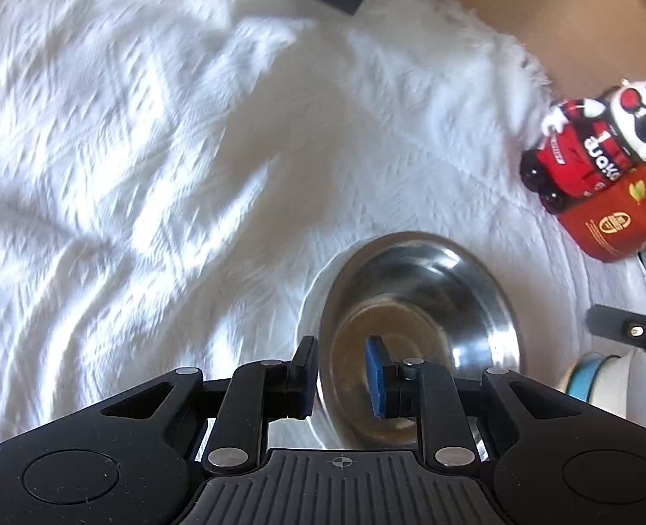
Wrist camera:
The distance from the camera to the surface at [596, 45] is 0.33 m.
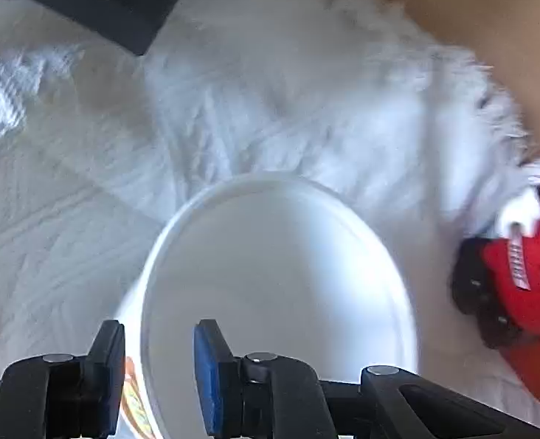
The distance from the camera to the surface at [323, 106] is 0.32 m.
